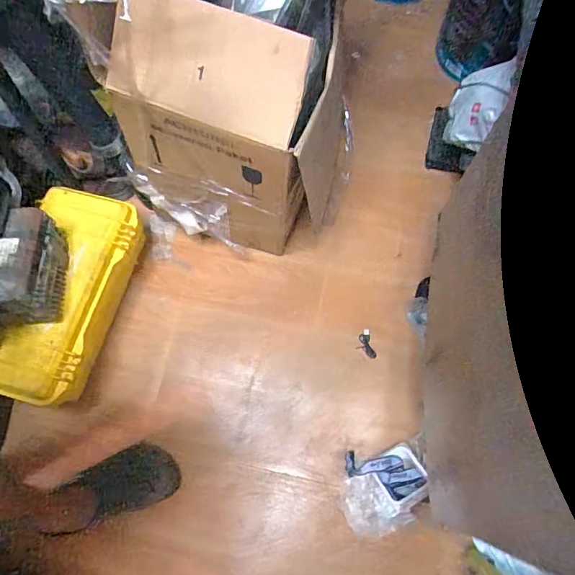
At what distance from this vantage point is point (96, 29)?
567mm

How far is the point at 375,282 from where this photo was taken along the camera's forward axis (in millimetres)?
967

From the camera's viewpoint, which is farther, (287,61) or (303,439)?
(303,439)

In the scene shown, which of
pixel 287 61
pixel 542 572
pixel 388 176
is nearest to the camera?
pixel 287 61

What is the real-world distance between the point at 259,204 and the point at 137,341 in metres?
0.406

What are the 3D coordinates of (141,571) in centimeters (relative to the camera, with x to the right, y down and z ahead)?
(-26.7, 51.9, 80.5)

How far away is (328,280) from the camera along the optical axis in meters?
0.988

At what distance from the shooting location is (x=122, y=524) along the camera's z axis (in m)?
0.820

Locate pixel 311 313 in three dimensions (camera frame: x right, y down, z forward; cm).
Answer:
(5.3, 5.8, 97.5)

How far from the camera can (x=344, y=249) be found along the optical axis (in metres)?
1.001

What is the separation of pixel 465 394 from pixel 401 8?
3.218 ft

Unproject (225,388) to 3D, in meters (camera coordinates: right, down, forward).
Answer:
(-0.128, 0.209, 0.915)

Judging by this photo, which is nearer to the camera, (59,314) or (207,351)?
(59,314)

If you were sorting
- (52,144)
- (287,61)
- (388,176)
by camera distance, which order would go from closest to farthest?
(287,61), (52,144), (388,176)

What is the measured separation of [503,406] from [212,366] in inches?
22.52

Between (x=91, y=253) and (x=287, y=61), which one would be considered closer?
(x=287, y=61)

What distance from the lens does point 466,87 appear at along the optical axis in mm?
843

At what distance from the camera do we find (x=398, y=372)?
0.912 metres

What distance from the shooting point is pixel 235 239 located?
0.955m

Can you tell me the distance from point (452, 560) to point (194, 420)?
53.6 centimetres

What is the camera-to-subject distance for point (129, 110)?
703 mm

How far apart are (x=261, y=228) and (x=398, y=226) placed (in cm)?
32.6

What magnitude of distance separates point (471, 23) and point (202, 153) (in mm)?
717
